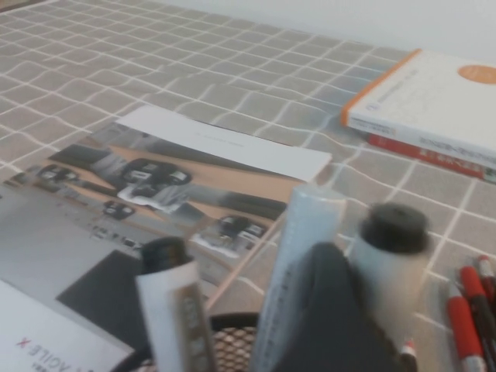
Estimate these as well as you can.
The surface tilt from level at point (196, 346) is 60 degrees.
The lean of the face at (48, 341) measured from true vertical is 88 degrees.
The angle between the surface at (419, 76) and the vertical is 89 degrees.
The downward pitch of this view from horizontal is 35 degrees.
